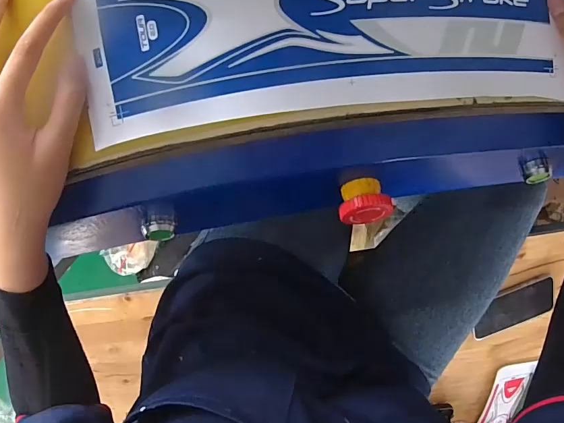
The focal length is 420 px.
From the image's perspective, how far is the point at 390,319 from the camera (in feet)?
1.551

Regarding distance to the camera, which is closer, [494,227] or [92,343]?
[494,227]

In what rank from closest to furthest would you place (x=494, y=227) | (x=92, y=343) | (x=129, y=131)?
(x=129, y=131), (x=494, y=227), (x=92, y=343)

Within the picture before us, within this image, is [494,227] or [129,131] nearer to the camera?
[129,131]

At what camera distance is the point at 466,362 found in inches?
26.18

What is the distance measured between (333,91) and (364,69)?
2.2cm

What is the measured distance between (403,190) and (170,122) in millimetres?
190

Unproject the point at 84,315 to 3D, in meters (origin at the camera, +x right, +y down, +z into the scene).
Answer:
(-0.308, 0.152, 0.575)

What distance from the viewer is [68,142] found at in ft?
0.698

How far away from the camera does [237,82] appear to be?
0.220 meters

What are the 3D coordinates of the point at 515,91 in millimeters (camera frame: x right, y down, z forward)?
(145, -81, 226)

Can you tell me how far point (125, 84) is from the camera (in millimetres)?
218

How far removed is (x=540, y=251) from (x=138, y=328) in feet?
2.143

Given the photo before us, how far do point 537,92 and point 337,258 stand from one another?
332mm

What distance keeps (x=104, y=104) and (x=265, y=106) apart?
93 millimetres

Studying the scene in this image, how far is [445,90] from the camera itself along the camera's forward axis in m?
0.225

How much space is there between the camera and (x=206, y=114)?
22.5cm

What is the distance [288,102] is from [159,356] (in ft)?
0.984

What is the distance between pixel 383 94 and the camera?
0.225 m

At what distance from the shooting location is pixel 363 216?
0.977 ft

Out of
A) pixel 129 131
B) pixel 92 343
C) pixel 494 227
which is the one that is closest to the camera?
pixel 129 131

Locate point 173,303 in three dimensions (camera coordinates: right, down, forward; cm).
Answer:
(-12.3, 10.1, 44.8)
